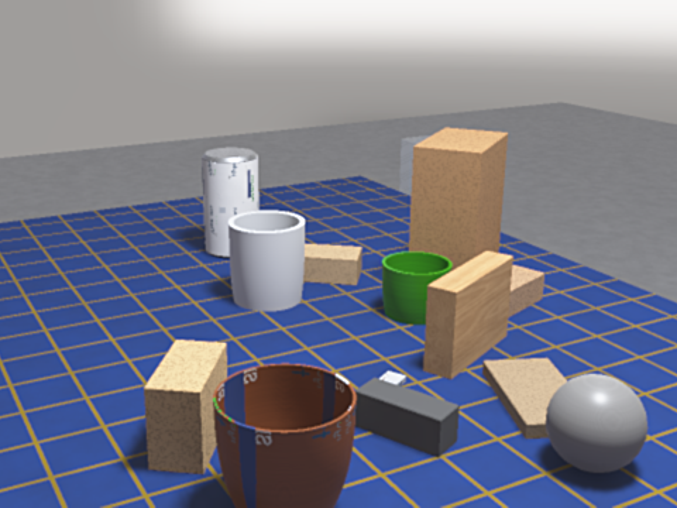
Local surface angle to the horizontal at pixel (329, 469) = 85°
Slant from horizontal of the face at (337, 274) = 90°
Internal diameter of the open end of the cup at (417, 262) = 0.063 m
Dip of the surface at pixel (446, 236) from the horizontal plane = 90°
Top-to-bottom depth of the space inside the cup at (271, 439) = 0.078 m
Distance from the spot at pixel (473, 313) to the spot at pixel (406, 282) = 0.098 m
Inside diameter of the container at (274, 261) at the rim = 0.068 m
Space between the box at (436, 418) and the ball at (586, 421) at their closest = 0.060 m
